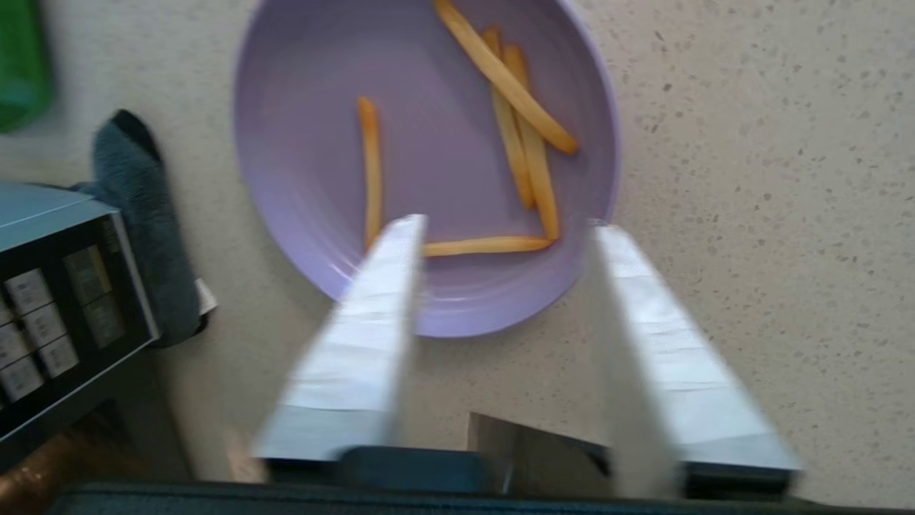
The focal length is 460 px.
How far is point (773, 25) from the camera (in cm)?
17.8
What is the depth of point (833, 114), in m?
0.184
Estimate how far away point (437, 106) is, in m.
0.232
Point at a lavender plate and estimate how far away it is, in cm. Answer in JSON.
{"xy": [334, 51], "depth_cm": 23.0}
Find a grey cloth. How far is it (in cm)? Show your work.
Location: (129, 187)
Endpoints: (100, 129), (187, 337)
Span in pixels = √((187 - 100)² + (337 - 129)²) = 225 px
True span ≈ 15.5 cm
Distance = focal length · true span / span in pixels = 460 · 15.5 / 225 = 31.7 cm
